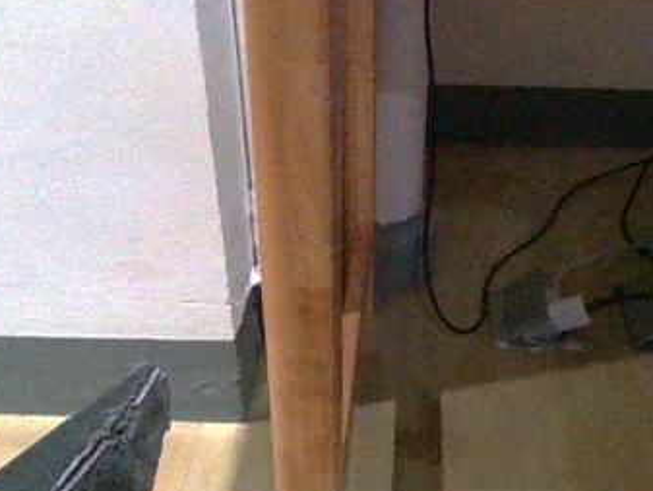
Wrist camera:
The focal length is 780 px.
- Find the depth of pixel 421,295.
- ~942 millimetres.
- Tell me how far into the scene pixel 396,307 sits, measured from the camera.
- ~926 millimetres.
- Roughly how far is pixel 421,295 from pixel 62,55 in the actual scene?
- ~489 millimetres.
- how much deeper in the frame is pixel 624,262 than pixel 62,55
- ~314 millimetres.
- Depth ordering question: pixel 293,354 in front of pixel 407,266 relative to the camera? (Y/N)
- Y.
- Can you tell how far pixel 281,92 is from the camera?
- ~318 millimetres.
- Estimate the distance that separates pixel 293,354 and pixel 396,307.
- ~546 millimetres.
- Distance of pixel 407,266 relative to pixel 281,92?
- ~577 millimetres.
